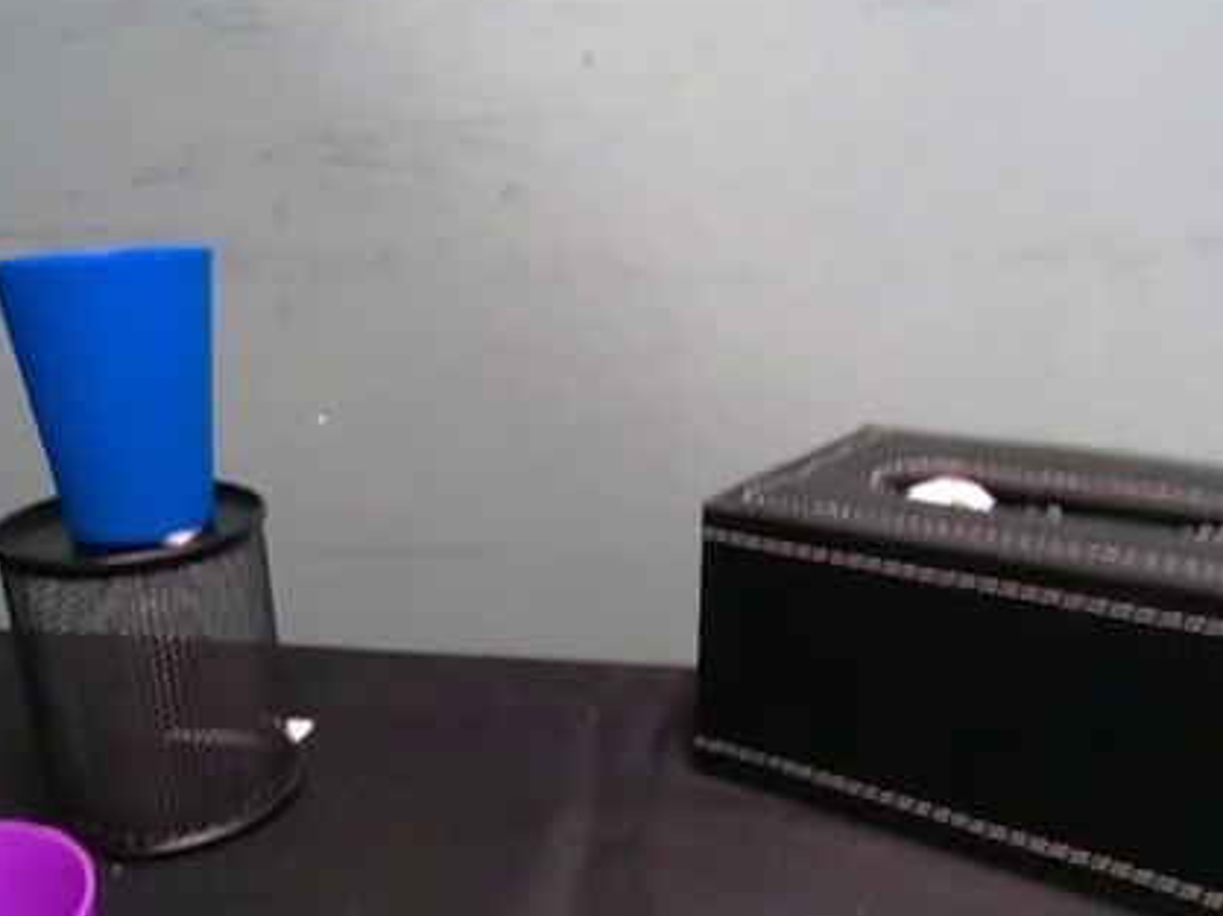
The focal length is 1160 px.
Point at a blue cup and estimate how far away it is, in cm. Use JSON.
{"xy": [109, 326], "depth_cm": 31.4}
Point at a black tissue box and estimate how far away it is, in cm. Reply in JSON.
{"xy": [1130, 677], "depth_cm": 29.4}
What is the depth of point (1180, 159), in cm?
59.3
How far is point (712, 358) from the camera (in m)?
0.689
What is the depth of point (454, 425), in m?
0.746
